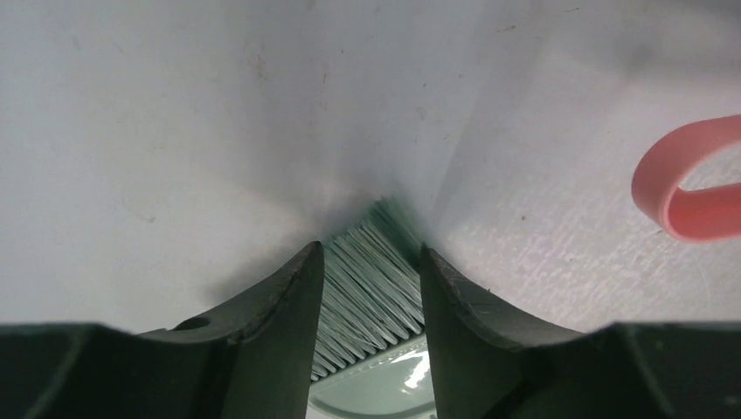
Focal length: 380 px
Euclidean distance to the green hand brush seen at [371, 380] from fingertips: 8.7 centimetres
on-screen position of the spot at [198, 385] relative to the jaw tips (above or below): below
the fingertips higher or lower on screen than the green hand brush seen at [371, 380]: higher
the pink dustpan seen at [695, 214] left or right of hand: right
